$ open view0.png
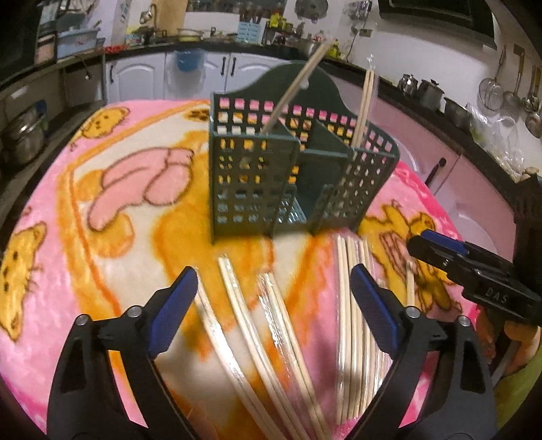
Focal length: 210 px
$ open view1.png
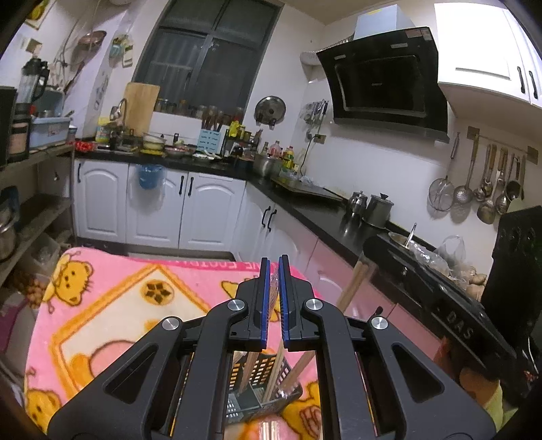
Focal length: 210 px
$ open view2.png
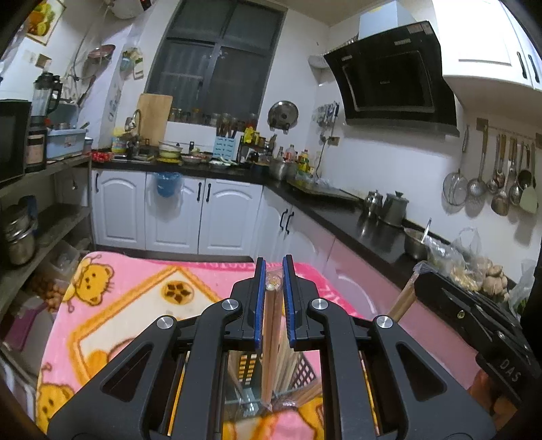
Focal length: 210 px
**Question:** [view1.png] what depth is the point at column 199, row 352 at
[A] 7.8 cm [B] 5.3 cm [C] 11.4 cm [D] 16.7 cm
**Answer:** B

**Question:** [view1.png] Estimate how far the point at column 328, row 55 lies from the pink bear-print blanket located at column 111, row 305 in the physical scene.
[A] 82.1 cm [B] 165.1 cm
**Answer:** B

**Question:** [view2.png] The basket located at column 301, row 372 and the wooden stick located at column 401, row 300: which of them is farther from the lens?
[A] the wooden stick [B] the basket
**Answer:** B

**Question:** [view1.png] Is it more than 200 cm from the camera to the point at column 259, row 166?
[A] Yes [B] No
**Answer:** B

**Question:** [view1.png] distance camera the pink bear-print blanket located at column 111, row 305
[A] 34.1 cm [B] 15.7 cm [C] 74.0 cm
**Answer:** A

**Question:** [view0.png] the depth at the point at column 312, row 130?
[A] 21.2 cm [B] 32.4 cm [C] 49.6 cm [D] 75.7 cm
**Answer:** A

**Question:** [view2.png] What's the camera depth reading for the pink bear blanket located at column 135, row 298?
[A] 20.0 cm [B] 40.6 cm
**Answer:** B

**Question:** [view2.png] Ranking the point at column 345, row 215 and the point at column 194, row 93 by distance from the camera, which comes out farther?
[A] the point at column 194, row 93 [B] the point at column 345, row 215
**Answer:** A

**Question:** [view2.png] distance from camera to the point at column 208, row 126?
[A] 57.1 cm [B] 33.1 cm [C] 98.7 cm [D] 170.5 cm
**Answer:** D

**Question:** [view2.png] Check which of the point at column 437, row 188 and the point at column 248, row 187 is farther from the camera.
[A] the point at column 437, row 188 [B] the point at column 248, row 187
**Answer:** B

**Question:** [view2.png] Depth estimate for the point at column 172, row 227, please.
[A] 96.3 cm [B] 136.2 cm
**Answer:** B

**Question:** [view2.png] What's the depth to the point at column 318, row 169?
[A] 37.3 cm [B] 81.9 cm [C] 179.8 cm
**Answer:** C

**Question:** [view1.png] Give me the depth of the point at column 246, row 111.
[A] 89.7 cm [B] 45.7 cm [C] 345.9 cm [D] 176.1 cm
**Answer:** D

